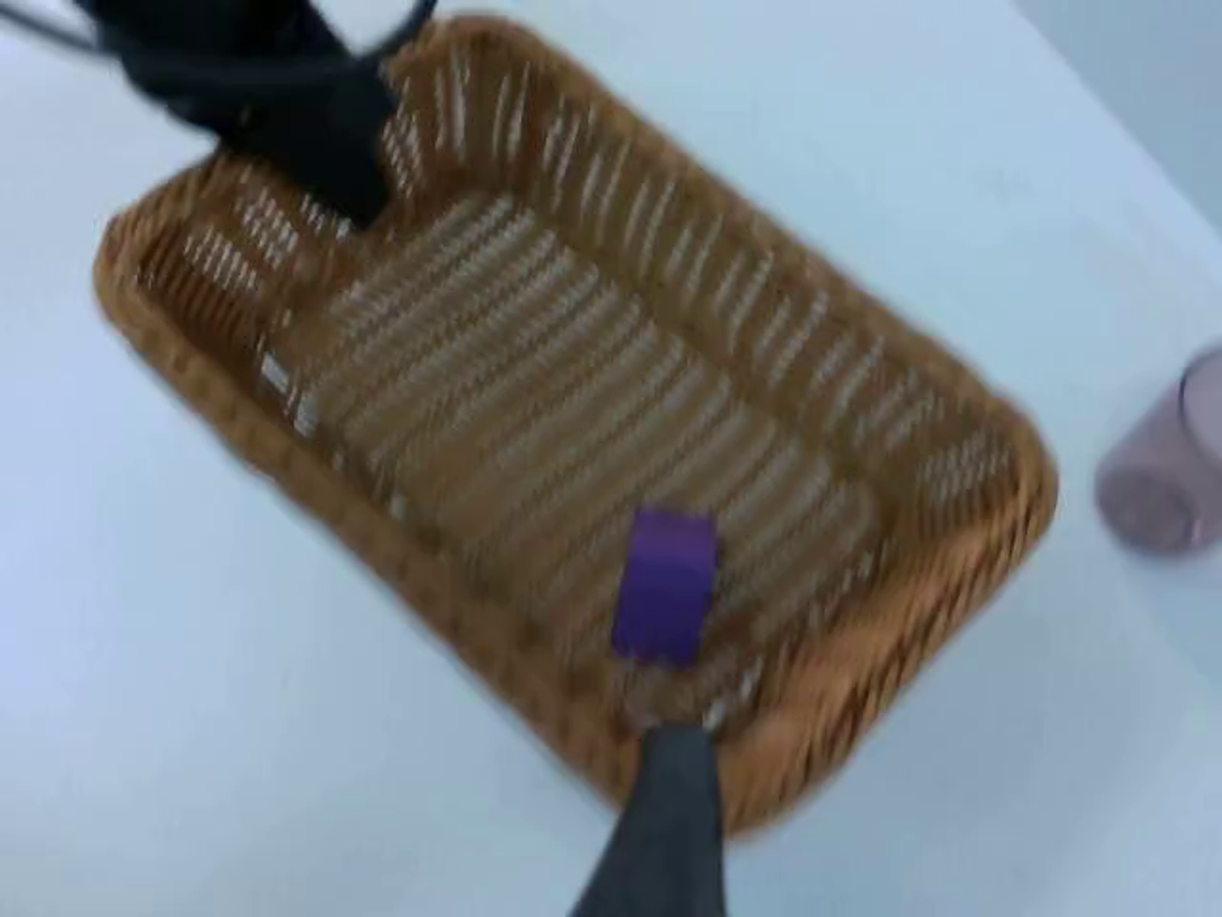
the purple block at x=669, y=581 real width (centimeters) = 3.6
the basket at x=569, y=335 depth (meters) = 0.558
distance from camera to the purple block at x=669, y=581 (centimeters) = 46.5
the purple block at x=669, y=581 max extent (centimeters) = 6.2
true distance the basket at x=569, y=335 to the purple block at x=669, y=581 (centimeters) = 15.2
